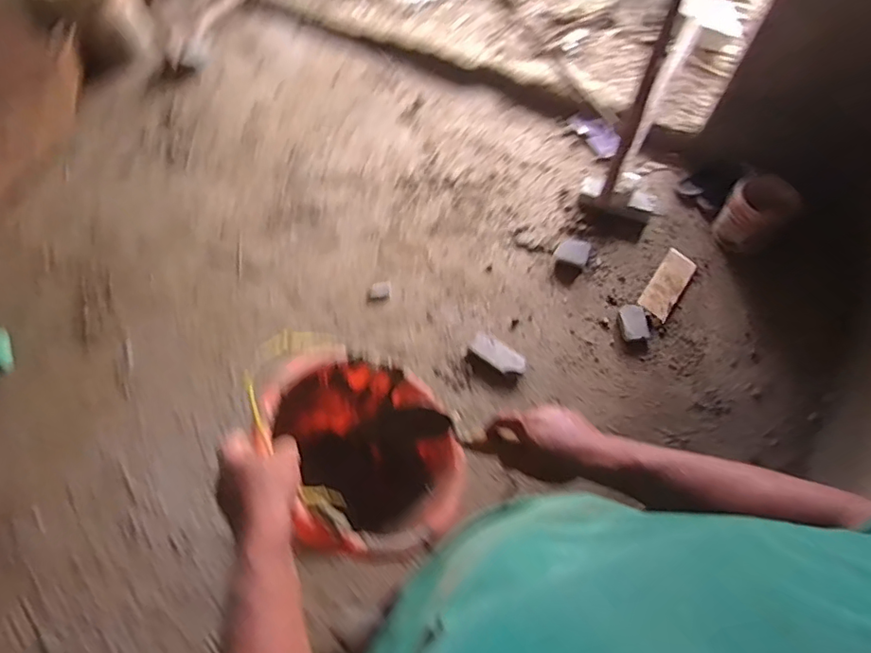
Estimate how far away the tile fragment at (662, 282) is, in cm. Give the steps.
Opposite edges: (692, 261), (653, 324)
Real span ≈ 23.4 cm
Apparent span = √((692 − 653)² + (324 − 261)²) = 74 px
Focal length ≈ 540 px
Depth = focal length × real span ÷ apparent span = 540 × 23.4 ÷ 74 = 170.8 cm
